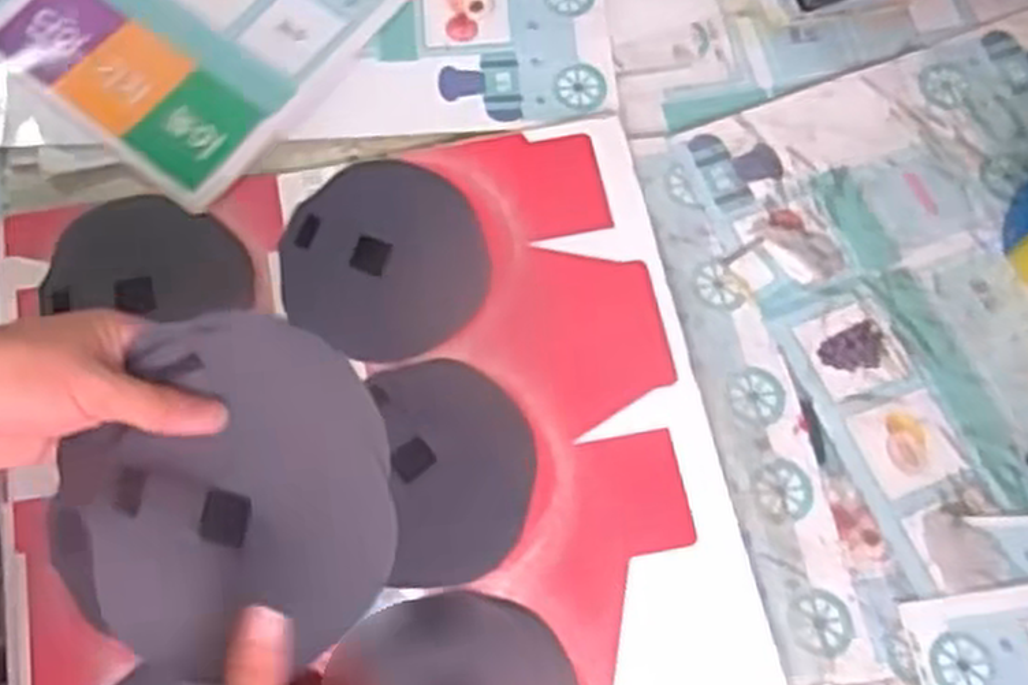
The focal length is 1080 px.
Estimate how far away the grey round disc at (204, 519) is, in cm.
53.9
